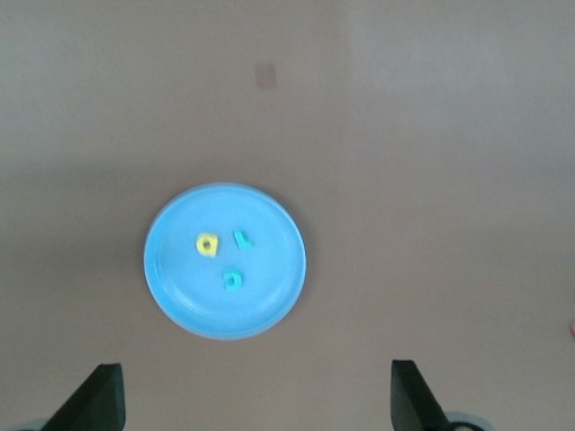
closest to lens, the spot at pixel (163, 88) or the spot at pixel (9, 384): spot at pixel (163, 88)
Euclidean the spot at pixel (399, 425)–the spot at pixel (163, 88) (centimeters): 48
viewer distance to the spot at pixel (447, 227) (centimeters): 59
